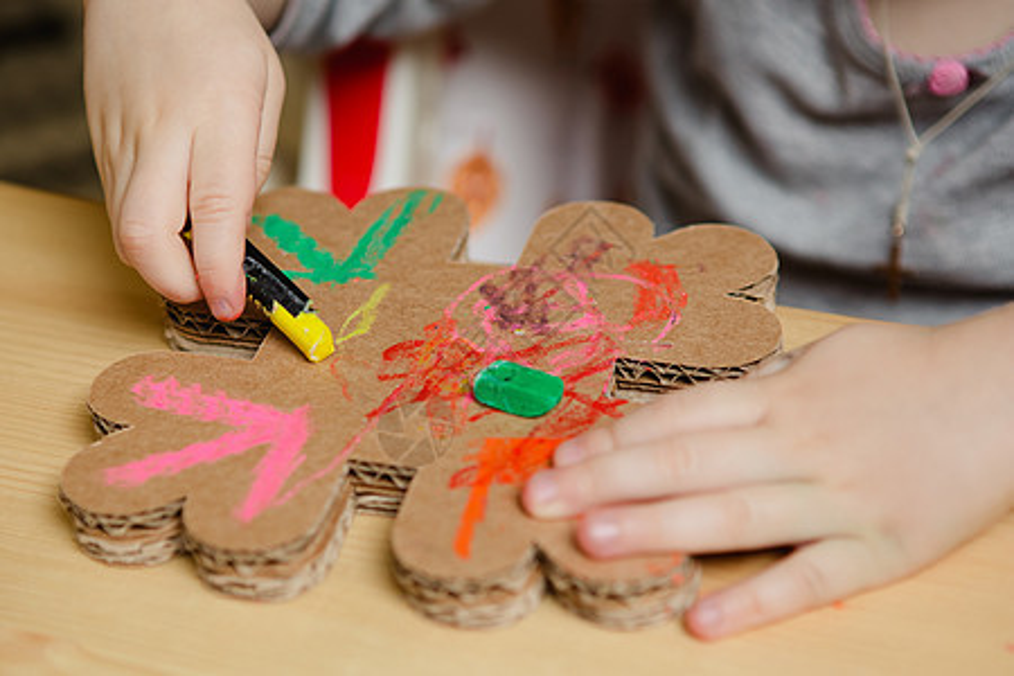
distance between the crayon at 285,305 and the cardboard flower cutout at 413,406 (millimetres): 47
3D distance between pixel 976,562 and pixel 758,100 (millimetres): 217
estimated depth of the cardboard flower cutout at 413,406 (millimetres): 370
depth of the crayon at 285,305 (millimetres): 388
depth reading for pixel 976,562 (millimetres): 354
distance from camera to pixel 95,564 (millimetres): 353
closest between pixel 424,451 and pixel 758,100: pixel 424,451
